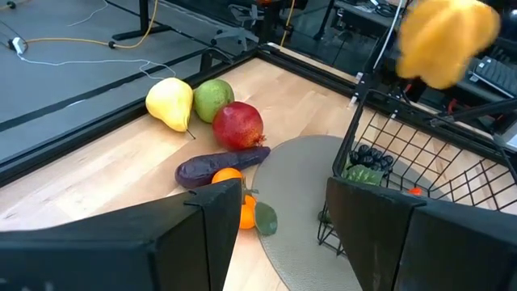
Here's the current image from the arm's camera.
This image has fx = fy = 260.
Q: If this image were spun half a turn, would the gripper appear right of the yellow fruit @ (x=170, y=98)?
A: no
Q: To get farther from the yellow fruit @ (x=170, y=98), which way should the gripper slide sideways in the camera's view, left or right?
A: right
